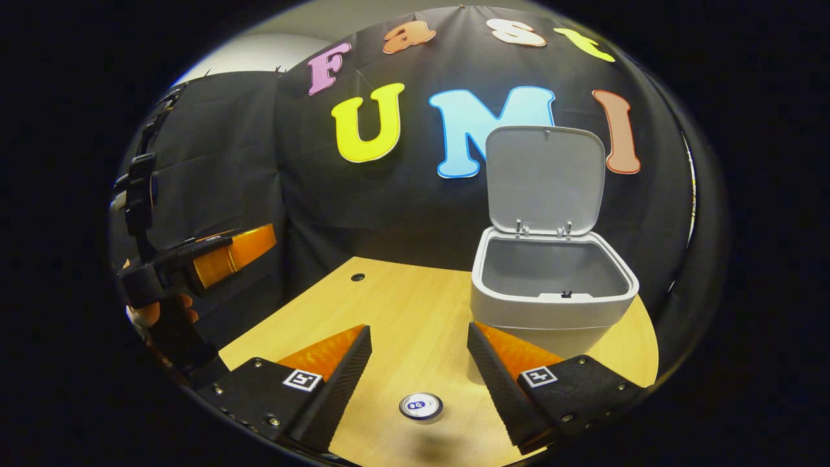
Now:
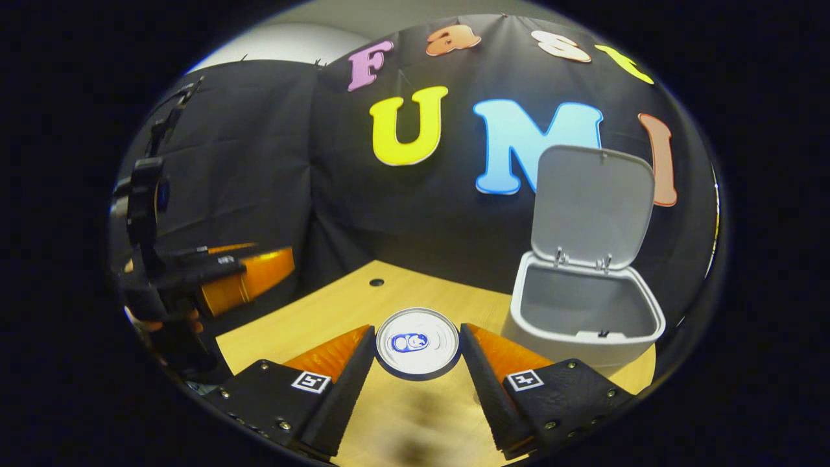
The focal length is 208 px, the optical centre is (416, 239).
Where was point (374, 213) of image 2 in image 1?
[346, 210]
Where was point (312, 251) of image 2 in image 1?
[292, 256]
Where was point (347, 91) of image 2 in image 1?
[308, 95]
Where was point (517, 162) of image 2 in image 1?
[474, 146]
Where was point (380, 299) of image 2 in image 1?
[363, 293]
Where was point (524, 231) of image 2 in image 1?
[485, 209]
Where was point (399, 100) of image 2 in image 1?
[359, 99]
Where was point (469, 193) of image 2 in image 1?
[432, 180]
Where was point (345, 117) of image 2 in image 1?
[308, 121]
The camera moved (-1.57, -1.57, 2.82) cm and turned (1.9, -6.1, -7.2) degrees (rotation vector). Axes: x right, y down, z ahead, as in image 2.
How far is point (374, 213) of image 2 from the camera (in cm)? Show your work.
Same point in image 1: (346, 210)
Lens distortion: small
Without the rotation = (346, 210) rotated by (-1.9, 6.1, 7.2) degrees = (374, 211)
Shift in y = 211 - 213 = -2 px, too small to triangulate
Depth: about 76.1 cm
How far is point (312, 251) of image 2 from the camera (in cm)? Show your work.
Same point in image 1: (292, 256)
Lens distortion: too large to triangulate
Depth: about 104.2 cm
